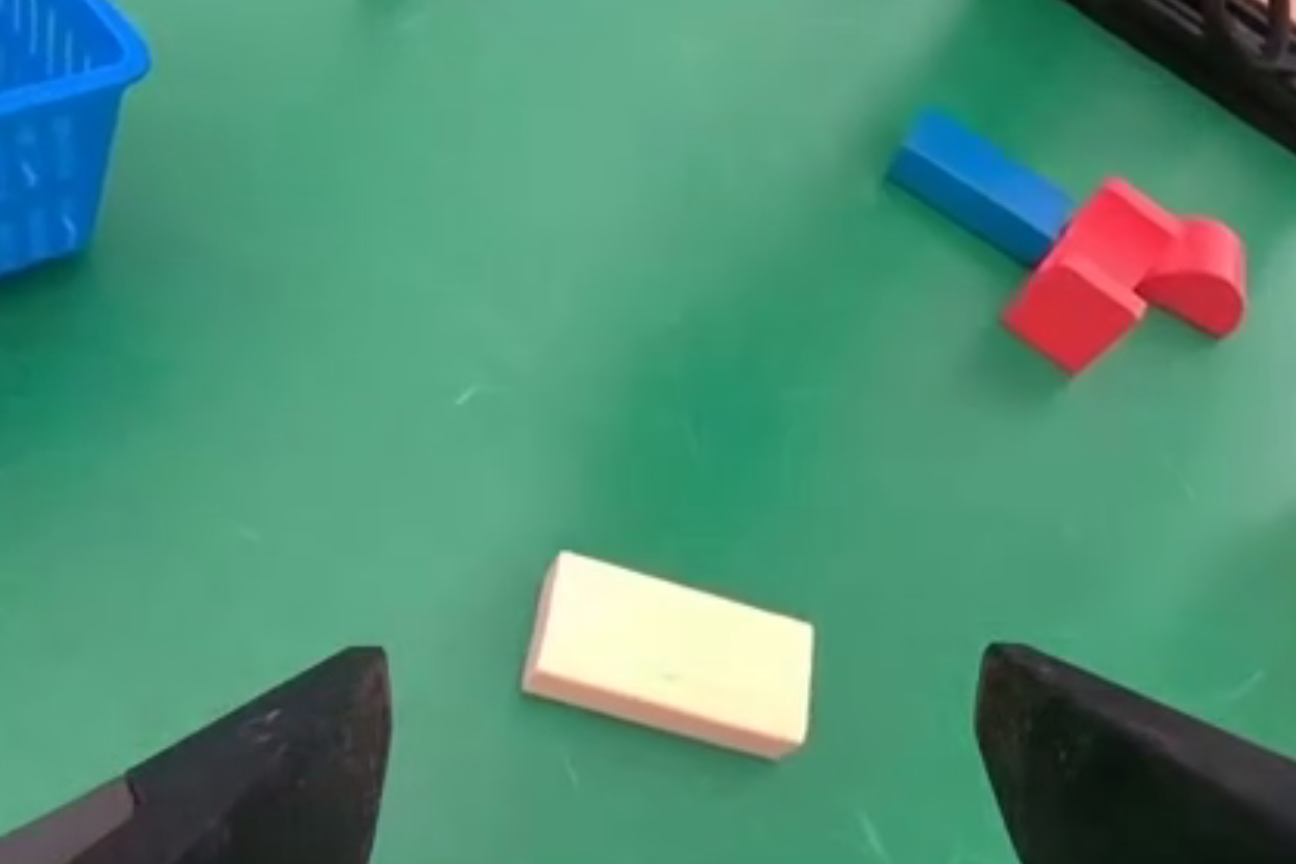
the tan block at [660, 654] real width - 0.030 m
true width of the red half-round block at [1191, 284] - 0.029 m
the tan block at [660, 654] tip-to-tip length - 0.061 m
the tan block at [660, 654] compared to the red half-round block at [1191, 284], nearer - the tan block
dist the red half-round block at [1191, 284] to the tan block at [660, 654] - 0.254 m
